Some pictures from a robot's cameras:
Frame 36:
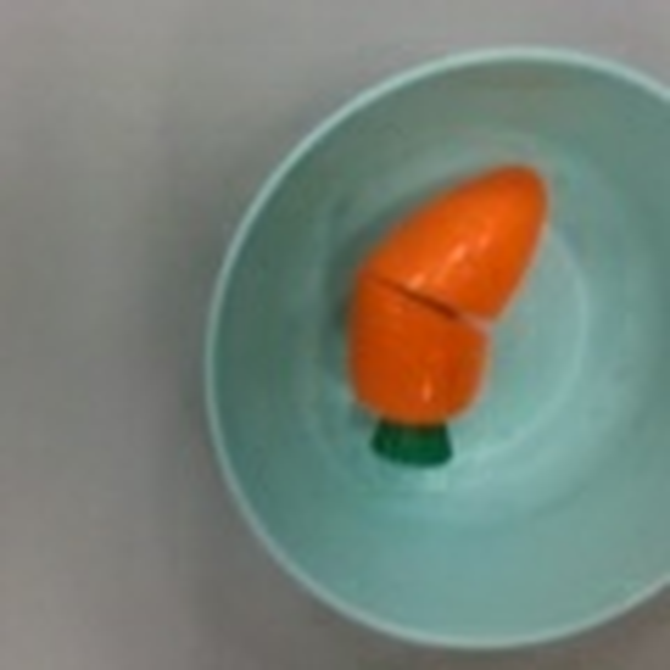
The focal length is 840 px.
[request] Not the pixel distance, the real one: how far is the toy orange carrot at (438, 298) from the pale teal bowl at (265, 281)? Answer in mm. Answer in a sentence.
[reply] That's roughly 42 mm.
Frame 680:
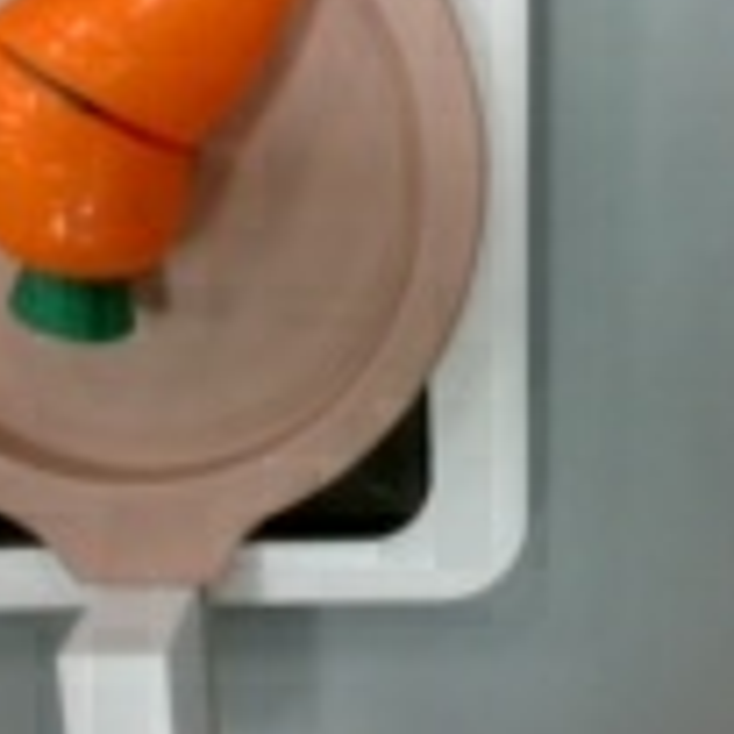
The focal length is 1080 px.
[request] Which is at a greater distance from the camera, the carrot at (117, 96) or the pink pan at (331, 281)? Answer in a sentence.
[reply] The pink pan sits farther back.
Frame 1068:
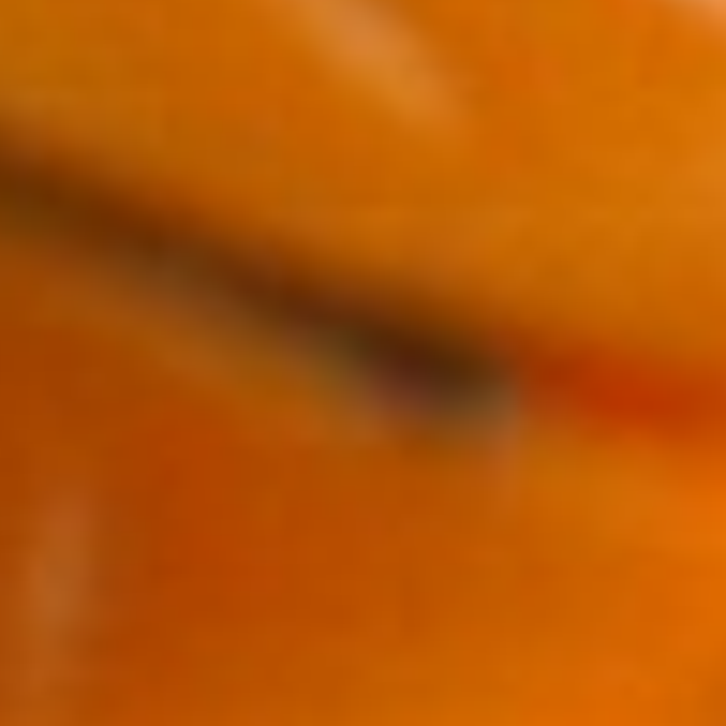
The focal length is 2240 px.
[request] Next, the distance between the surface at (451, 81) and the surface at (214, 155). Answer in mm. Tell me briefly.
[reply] Roughly 5 mm.
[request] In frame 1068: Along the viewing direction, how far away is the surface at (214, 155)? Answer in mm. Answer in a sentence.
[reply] That's 48 mm.
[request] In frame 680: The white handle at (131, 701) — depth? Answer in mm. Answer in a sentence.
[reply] It's about 194 mm away.
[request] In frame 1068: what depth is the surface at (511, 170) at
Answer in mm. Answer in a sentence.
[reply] Its depth is about 48 mm.
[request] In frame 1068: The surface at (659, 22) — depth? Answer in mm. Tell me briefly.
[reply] Approximately 48 mm.
